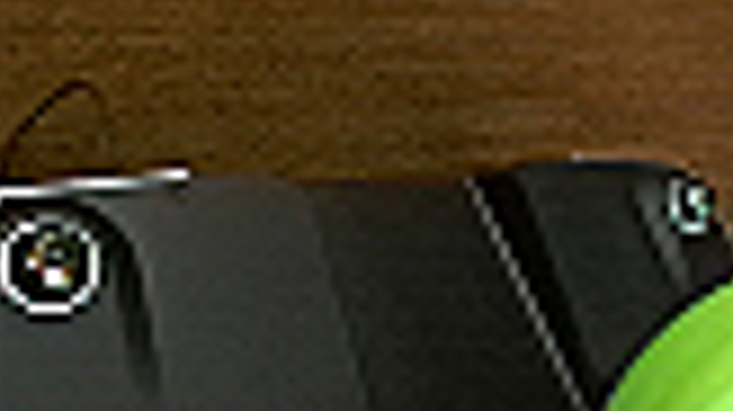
Prompt: How far is the point at (505, 379) from where the picture was taken (inches)? Answer in JSON.
Response: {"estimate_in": 23.8}

Prompt: depth from camera for the point at (344, 272)
Answer in inches. Answer in JSON.
Response: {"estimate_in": 23.8}

Prompt: Measure the straight-line distance from the point at (344, 272) to the point at (505, 75). Answer in inches. Answer in JSON.
Response: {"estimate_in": 13.8}

Prompt: Check whether the point at (505, 75) lies at a greater depth than the point at (192, 379). Answer in JSON.
Response: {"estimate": true}

